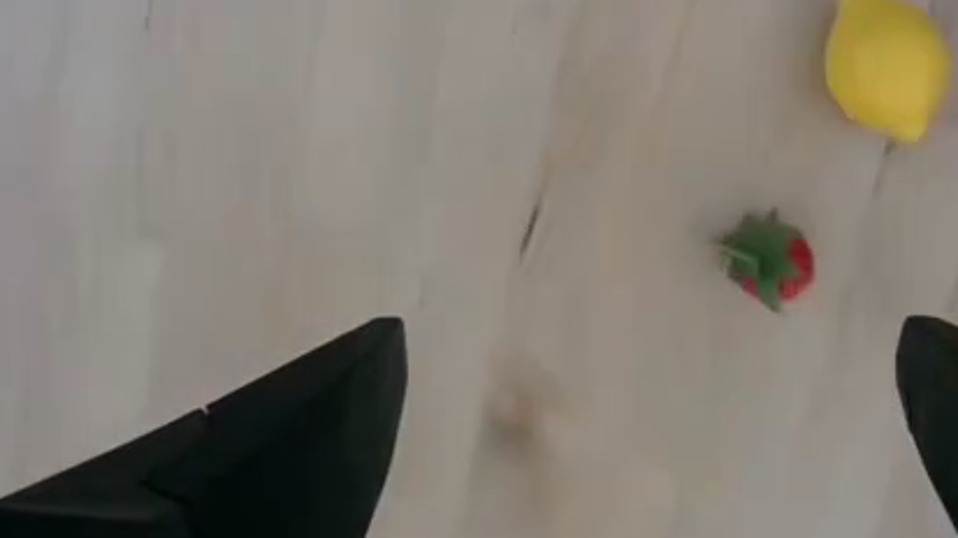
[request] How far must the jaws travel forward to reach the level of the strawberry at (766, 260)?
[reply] about 188 millimetres
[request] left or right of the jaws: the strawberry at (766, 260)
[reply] right
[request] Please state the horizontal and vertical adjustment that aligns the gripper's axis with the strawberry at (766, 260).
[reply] right by 73 millimetres / down by 66 millimetres
